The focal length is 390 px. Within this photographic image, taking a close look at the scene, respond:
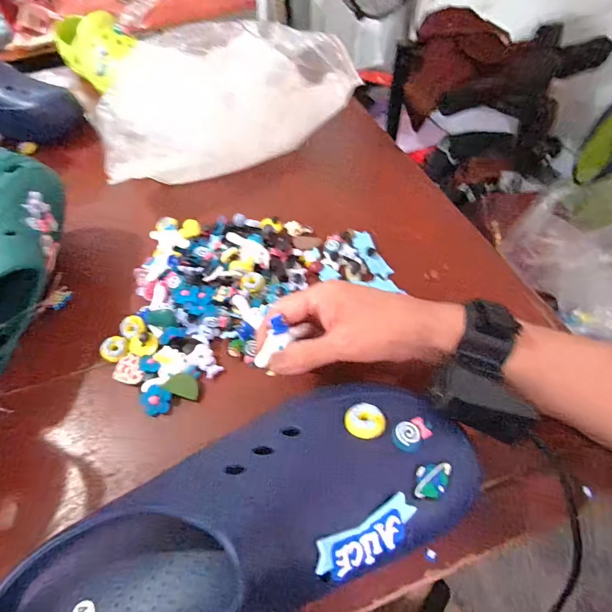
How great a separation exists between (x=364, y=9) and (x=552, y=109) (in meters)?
0.53

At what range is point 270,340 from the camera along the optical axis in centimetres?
28.2

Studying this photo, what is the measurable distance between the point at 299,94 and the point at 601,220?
56.3 centimetres

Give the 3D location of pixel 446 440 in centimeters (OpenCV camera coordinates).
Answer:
(8.8, 8.4, 24.1)

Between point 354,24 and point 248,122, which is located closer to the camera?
point 248,122

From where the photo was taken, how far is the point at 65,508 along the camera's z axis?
0.951ft

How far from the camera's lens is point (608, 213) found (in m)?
0.66

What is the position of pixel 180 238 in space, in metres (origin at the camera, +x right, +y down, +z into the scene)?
(-0.139, -0.075, 0.430)

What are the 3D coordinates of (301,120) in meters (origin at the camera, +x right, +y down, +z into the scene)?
(-0.006, -0.236, 0.492)

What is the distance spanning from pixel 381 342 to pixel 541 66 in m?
1.07

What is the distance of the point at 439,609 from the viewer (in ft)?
1.55

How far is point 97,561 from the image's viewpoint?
0.25m

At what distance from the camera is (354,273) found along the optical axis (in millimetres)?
397

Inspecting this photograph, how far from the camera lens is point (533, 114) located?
3.315ft

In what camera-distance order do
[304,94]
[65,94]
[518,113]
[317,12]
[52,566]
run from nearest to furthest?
[52,566] < [304,94] < [65,94] < [518,113] < [317,12]

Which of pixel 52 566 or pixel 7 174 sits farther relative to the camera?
pixel 7 174

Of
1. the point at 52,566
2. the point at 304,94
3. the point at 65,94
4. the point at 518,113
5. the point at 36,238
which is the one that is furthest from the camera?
the point at 518,113

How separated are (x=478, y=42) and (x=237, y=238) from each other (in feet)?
3.52

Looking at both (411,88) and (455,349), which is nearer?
(455,349)

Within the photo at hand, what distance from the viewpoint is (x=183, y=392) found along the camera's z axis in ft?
1.08

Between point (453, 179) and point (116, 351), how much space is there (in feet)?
4.01

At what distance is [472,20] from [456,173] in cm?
40.7

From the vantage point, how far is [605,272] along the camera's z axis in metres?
0.65
